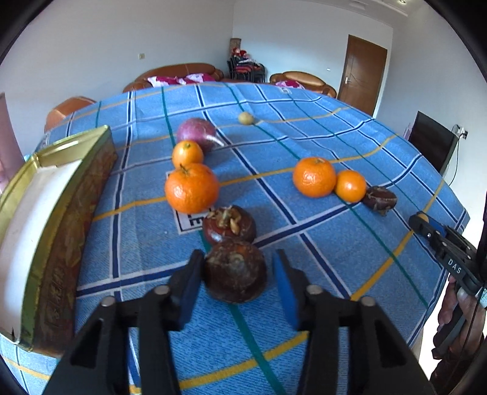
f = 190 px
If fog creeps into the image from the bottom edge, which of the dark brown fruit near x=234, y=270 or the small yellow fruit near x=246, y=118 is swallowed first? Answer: The dark brown fruit.
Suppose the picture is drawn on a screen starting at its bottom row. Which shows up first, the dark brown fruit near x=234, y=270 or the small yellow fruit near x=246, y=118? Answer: The dark brown fruit.
